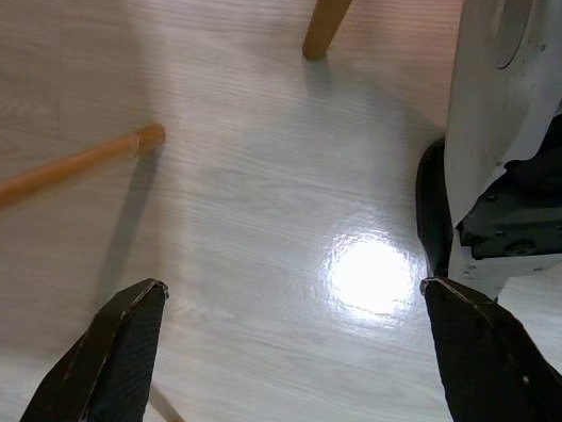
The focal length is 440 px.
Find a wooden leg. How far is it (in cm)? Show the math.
Location: (324, 30)
Edges: (311, 18), (336, 30)
Span in the image = √((336 − 311)² + (30 − 18)²) = 28 px
True span ≈ 2.7 cm
Depth = focal length × true span ÷ span in the image = 440 × 2.7 ÷ 28 = 42.4 cm
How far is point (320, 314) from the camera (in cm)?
55.2
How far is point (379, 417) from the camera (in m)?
0.568
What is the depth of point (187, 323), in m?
0.585
